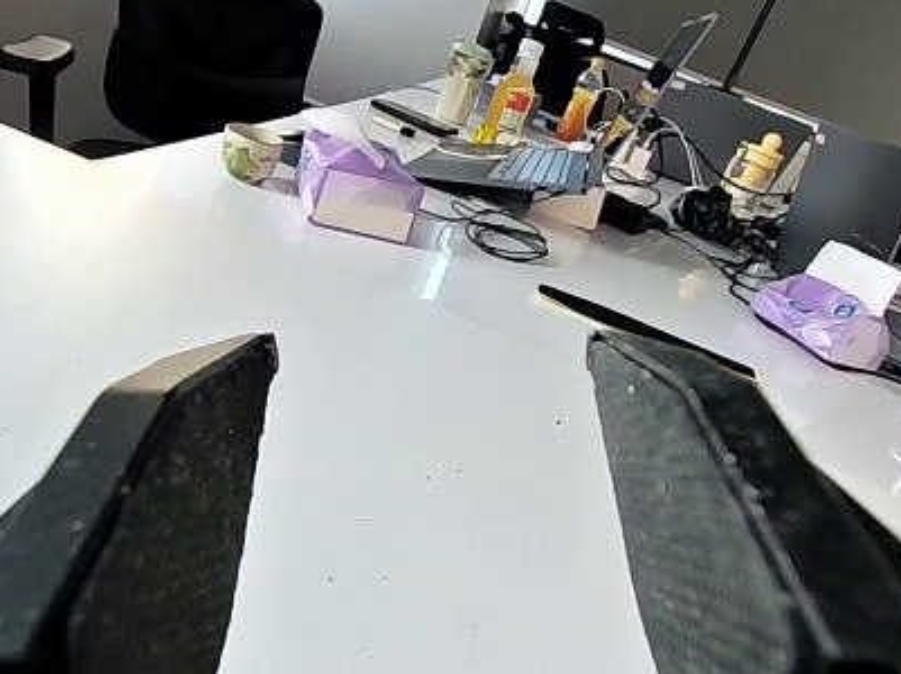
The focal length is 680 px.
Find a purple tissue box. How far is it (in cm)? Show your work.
Location: (353, 196)
Endpoints: (349, 229), (366, 155)
Size in pixels = sqrt((366 - 349)^2 + (229 - 155)^2) = 76 px
Physical size: about 6.7 cm
Distance = focal length * physical size / size in pixels = 680 * 6.7 / 76 = 59.9 cm
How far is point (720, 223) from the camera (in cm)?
112.3
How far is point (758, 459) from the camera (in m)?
0.063
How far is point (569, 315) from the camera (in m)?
0.617
